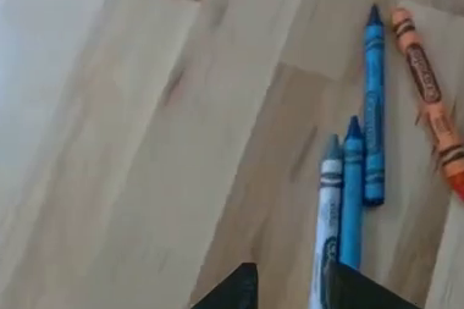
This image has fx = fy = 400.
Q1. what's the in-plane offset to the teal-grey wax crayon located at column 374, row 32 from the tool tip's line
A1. Right by 3.9 centimetres and up by 7.2 centimetres

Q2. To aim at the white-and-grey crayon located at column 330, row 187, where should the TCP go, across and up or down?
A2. Right by 1.7 centimetres and up by 1.1 centimetres

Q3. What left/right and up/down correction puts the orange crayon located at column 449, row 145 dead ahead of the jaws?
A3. Right by 6.6 centimetres and up by 2.7 centimetres

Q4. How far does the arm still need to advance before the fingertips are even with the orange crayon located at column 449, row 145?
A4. 6.4 centimetres

